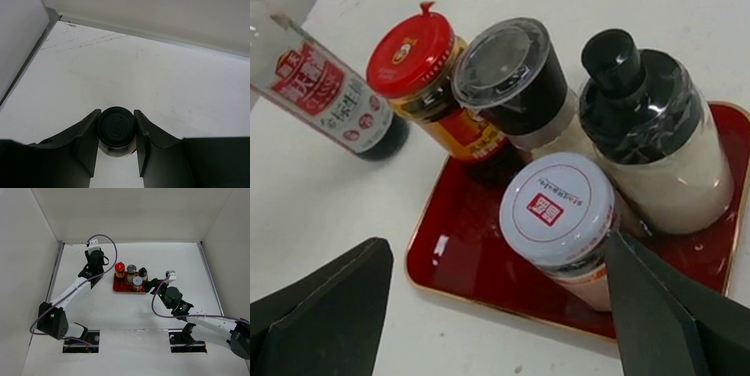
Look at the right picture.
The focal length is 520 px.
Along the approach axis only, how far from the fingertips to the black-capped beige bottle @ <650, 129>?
9.1 cm

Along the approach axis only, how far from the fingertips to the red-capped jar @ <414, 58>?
18.0 cm

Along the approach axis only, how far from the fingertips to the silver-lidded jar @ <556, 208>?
7.6 cm

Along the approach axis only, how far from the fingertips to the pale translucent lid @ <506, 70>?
13.9 cm

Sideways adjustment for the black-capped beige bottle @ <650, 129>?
6.9 cm to the right

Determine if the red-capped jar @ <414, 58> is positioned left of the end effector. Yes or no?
yes

